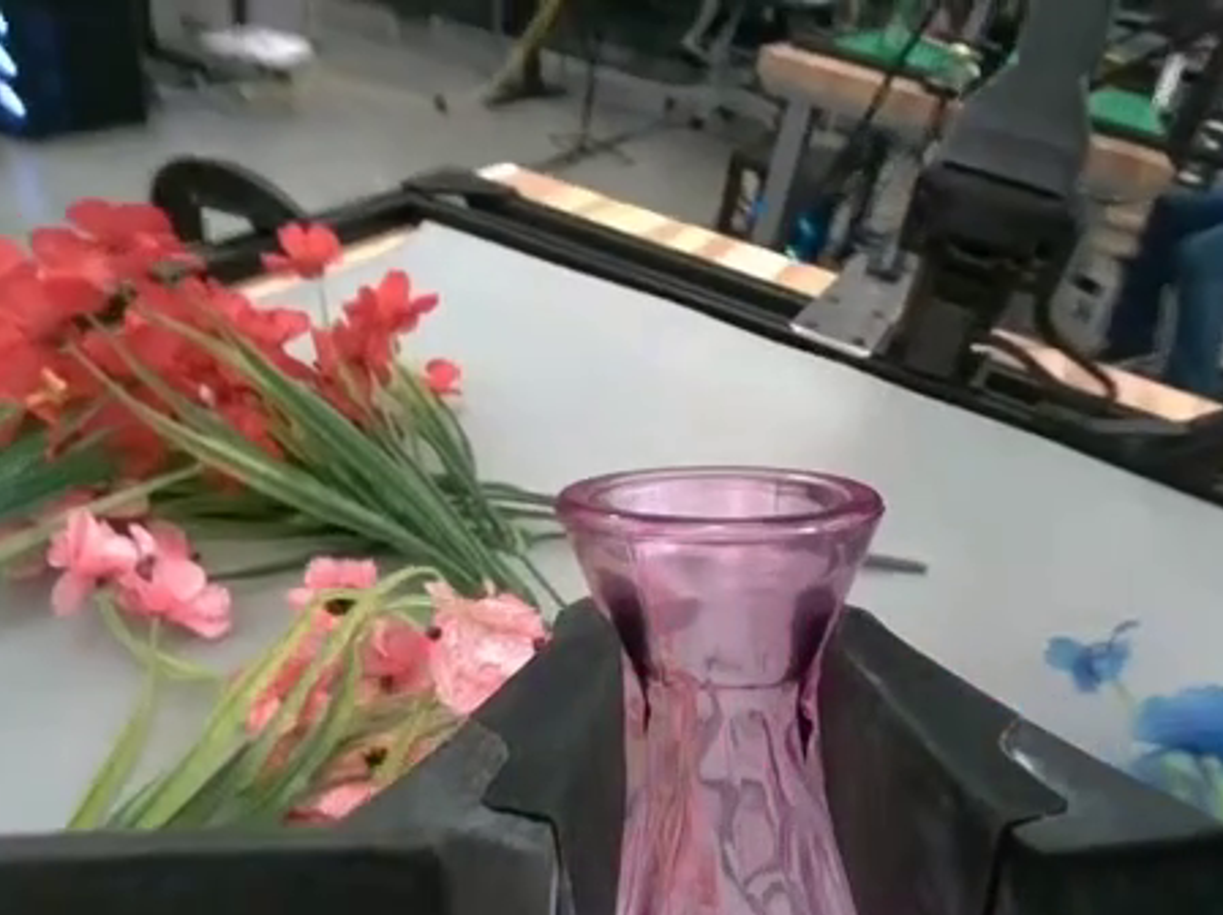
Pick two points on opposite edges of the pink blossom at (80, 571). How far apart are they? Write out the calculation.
True size ≈ 2.9 cm
Opposite edges: (55, 612), (108, 529)
Apparent size = √((108 − 55)² + (612 − 529)²) = 98 px
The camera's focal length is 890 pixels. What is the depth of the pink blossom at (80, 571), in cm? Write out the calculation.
Depth = focal length × true size ÷ apparent size = 890 × 2.9 ÷ 98 = 26.3 cm
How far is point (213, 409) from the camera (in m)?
0.30
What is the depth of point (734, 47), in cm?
431.9
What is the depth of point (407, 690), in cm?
24.3
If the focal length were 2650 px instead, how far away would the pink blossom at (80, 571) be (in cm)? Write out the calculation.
Depth = focal length × true size ÷ apparent size = 2650 × 2.9 ÷ 98 = 78.4 cm
